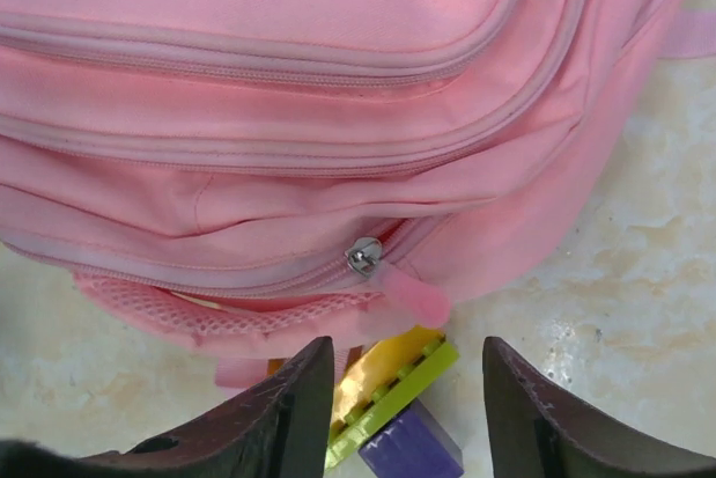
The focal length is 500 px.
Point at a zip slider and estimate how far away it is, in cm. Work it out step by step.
Location: (420, 298)
Opposite edges: (354, 245), (446, 320)
Apparent size = √((446 - 354)² + (320 - 245)²) = 119 px
Physical size ≈ 4.1 cm
Distance from the camera = focal length · physical size / apparent size = 500 · 4.1 / 119 = 17.2 cm
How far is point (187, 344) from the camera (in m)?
0.188
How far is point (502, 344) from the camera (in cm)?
13.6
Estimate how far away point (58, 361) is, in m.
0.264
